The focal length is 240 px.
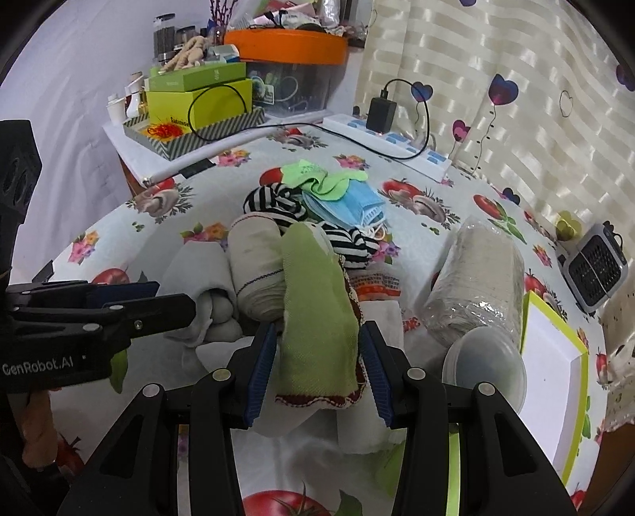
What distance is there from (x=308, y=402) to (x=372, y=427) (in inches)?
2.43

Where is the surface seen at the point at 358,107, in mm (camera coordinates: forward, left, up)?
(509, -105, 396)

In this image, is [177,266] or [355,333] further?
[177,266]

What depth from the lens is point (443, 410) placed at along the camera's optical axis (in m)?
0.057

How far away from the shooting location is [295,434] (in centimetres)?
13.1

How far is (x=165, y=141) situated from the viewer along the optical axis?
0.978ft

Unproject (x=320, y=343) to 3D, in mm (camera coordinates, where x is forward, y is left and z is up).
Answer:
(105, -2, -34)

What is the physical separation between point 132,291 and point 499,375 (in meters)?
0.243

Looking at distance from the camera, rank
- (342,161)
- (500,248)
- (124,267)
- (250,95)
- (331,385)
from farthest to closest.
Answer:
(250,95), (342,161), (124,267), (500,248), (331,385)

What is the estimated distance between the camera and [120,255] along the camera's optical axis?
20.0 cm

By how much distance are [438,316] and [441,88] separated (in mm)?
457

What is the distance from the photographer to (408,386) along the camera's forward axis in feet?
0.234

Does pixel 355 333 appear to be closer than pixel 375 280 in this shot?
Yes

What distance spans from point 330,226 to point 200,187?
0.189 metres

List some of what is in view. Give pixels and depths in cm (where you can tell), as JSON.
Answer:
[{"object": "white cloth", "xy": [380, 316]}, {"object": "green sock", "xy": [317, 301], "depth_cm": 11.9}, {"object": "white tray", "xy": [552, 358]}, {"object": "beige roll", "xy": [258, 270], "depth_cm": 15.5}, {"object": "clear jar", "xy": [488, 370]}, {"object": "blue mask", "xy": [349, 203], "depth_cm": 23.5}]

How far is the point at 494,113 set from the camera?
293 mm

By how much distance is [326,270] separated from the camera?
0.133 m

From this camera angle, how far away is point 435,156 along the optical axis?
0.376 m
